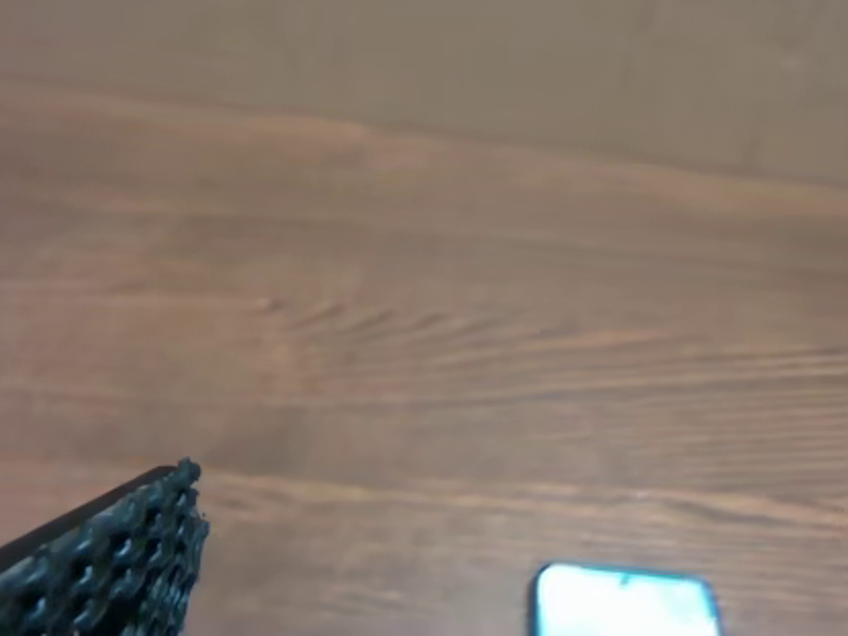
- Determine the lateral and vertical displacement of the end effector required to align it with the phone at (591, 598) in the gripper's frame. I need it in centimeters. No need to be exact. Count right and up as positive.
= 3, -17
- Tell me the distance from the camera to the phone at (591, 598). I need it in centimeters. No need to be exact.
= 27
